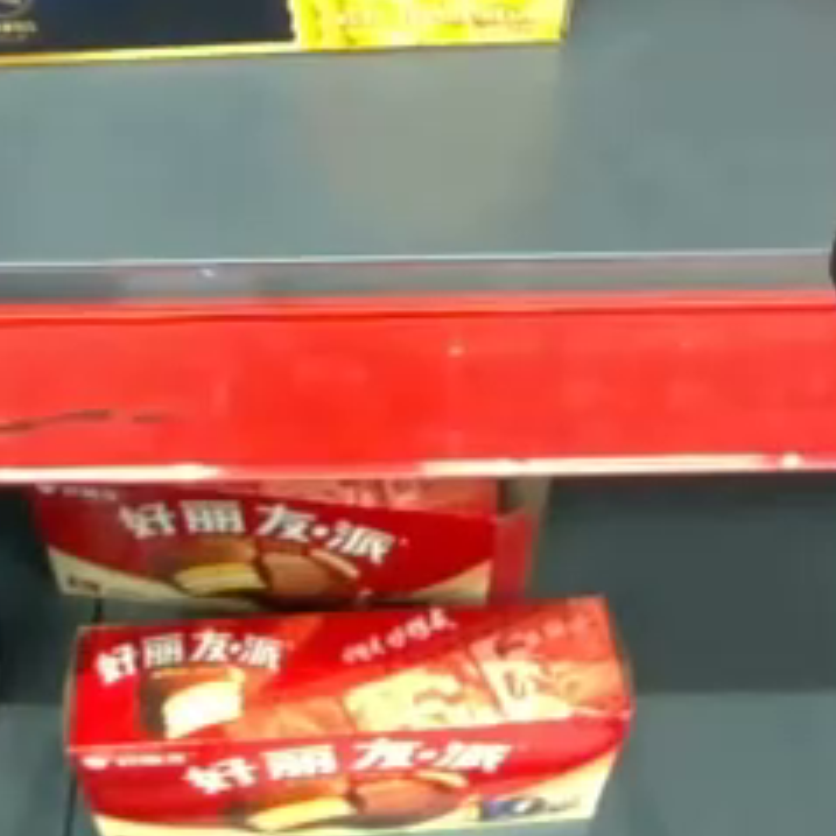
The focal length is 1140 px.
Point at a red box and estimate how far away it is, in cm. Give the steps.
Pixel: (424, 718)
Edges: (68, 742), (630, 707)
Apparent span = sqrt((630 - 68)^2 + (742 - 707)^2) = 563 px
Actual span: about 24.2 cm
Depth = focal length * actual span / apparent span = 1140 * 24.2 / 563 = 49.0 cm
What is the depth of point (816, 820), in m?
0.556
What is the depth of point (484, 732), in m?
0.490
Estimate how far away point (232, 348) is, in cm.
23.9
